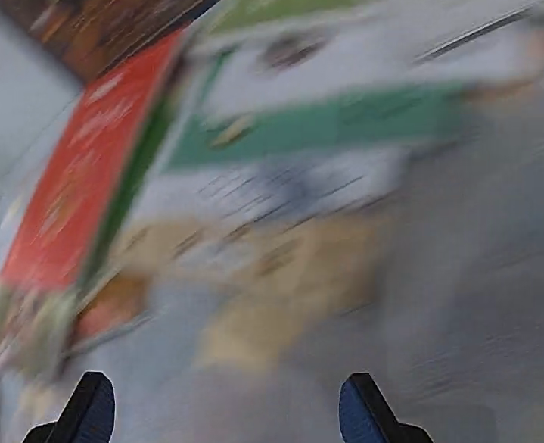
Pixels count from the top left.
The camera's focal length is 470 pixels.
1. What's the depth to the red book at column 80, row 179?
345 mm.
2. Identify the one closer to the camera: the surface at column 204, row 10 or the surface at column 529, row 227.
The surface at column 529, row 227.
